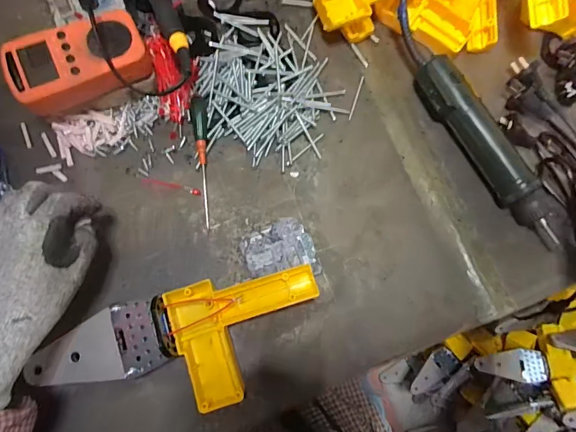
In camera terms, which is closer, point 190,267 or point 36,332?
point 36,332

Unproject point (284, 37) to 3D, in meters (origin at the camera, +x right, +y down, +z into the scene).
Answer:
(-0.004, -0.213, 0.452)

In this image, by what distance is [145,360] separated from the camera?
0.341 metres

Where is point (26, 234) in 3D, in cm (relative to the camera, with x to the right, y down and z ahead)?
(-19.0, 1.3, 26.9)

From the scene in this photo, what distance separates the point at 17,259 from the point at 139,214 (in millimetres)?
139

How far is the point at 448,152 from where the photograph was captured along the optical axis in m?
0.451

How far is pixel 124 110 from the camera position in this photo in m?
0.413

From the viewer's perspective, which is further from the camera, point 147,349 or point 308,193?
point 308,193

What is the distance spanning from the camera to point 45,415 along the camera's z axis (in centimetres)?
35.0

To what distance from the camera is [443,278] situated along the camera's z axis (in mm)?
410

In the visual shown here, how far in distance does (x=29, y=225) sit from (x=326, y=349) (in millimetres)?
287

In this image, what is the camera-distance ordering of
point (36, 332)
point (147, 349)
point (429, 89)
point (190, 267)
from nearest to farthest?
1. point (36, 332)
2. point (147, 349)
3. point (190, 267)
4. point (429, 89)

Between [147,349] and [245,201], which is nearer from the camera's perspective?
[147,349]

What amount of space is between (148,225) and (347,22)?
316 millimetres

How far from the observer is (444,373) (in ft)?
3.046

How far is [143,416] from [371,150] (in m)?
0.367

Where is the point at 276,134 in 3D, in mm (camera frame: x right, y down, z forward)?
(-13, -91, 418)

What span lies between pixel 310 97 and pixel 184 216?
0.197 m

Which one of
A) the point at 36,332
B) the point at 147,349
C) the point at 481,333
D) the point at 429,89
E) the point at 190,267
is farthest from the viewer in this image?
the point at 481,333

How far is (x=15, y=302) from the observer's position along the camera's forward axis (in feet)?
0.884

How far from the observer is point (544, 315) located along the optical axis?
85.4 cm

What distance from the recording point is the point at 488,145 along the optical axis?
41.6 centimetres

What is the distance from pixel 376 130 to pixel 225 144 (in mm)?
175
